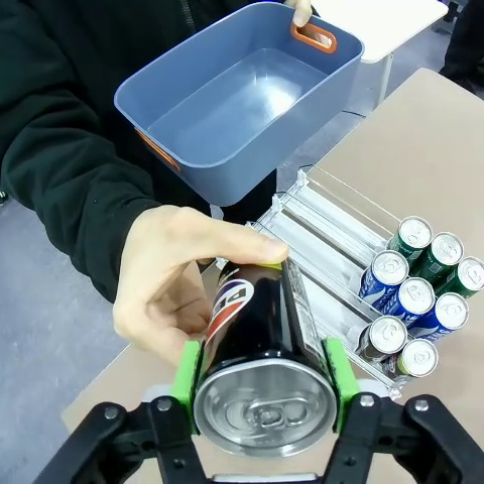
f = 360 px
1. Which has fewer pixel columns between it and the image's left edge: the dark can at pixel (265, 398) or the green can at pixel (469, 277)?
the dark can
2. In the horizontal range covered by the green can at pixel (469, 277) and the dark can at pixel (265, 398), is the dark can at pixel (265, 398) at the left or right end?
left
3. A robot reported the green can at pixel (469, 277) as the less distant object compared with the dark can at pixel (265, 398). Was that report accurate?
no
